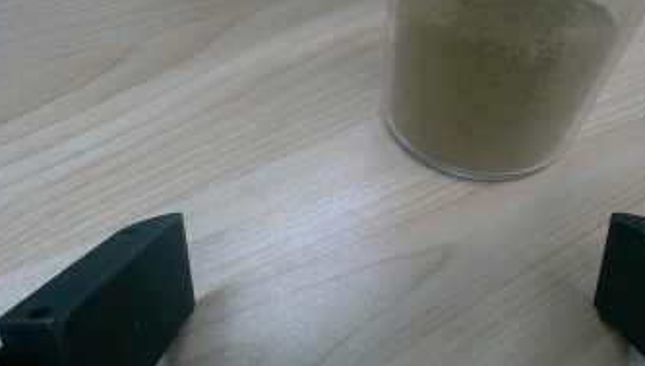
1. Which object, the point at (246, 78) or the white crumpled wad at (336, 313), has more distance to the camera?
no white crumpled wad in view
